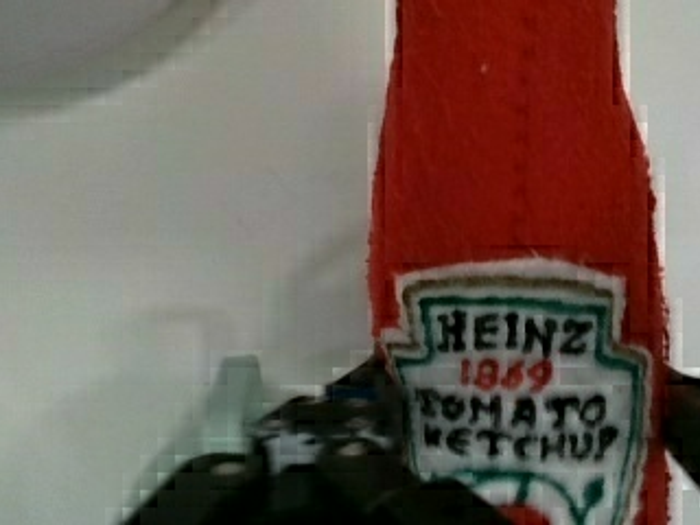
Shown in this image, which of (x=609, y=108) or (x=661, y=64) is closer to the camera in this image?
(x=609, y=108)

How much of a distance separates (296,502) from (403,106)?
0.258 feet

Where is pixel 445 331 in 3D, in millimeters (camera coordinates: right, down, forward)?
(20, 15, 142)

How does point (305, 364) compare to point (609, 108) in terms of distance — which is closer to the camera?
point (609, 108)

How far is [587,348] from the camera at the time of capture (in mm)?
139

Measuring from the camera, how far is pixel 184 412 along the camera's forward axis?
0.24m

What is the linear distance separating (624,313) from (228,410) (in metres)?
0.14

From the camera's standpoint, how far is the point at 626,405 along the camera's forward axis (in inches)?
5.53

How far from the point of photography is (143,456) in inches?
9.31

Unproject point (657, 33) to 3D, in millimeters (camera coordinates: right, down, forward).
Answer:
(113, -84, 244)

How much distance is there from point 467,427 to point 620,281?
0.04 meters

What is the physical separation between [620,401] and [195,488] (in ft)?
0.29

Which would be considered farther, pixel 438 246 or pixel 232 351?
pixel 232 351

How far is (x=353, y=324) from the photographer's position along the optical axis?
236mm

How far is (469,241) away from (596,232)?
2.6 centimetres

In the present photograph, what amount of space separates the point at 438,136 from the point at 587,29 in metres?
0.04

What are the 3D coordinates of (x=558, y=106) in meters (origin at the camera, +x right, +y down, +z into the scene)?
(0.042, -0.031, 0.133)

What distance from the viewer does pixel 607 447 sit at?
142mm

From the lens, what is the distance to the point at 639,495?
144 millimetres

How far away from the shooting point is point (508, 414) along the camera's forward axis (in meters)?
0.14

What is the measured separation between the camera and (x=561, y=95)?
133 millimetres
